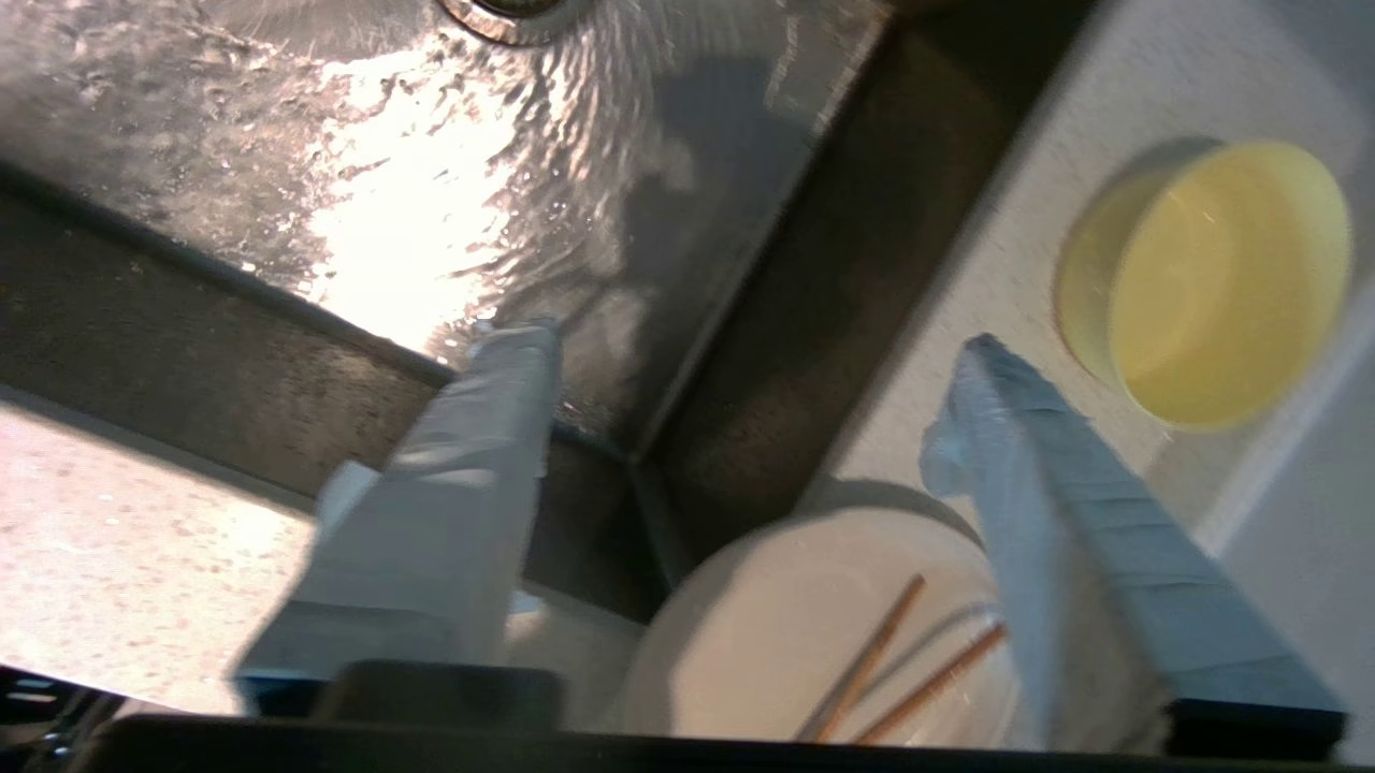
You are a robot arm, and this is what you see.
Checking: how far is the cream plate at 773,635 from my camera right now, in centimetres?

I'd estimate 33.6cm.

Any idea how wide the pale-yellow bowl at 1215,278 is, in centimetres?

12.1cm

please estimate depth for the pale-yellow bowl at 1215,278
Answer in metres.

Approximately 0.323m.

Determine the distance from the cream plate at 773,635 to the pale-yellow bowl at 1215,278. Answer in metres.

Just about 0.269m.

